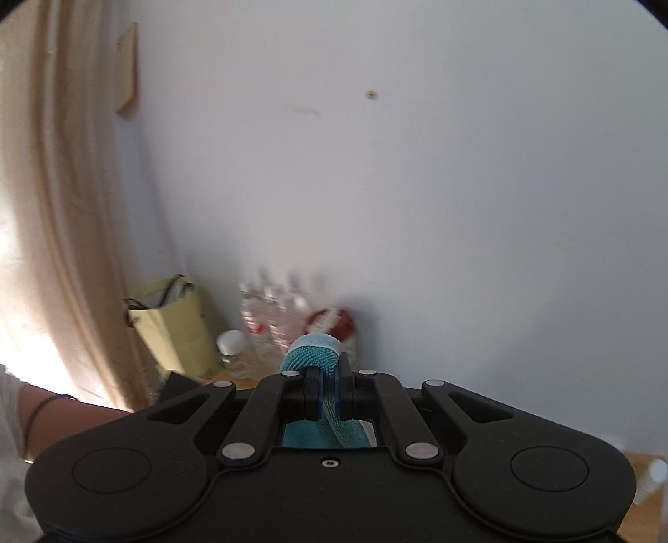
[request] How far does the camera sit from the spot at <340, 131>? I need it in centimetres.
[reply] Approx. 38.8 cm
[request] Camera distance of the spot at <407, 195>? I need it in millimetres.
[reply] Approx. 373 mm
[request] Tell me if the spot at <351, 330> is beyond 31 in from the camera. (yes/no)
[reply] No
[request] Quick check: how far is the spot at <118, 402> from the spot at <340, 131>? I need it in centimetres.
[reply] Approx. 109.7 cm
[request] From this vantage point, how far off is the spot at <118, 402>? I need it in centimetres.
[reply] Approx. 84.7 cm
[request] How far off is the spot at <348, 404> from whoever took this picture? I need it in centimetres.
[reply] Approx. 9.5 cm
